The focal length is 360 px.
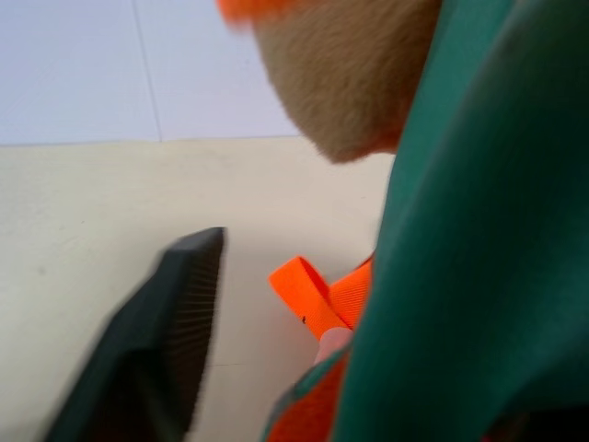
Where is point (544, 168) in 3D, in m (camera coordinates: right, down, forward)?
(0.033, -0.007, 0.046)

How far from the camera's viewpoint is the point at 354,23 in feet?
0.226

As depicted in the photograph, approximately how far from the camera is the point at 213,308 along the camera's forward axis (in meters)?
0.081

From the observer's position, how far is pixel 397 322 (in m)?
0.057

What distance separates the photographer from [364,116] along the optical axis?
6.9 centimetres

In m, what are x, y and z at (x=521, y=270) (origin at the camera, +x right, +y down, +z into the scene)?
(0.032, 0.007, 0.049)

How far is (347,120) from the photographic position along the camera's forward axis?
7.2cm

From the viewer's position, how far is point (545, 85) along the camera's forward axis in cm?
4.5

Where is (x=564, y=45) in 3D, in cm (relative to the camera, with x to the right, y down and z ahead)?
(3.4, -2.2, 4.4)

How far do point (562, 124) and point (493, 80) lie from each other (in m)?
0.011

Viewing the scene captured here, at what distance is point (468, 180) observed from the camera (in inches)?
1.93

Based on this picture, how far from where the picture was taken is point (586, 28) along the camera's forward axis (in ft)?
0.138

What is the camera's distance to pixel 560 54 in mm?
44

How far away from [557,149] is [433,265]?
21mm

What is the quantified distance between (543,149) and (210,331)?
67mm
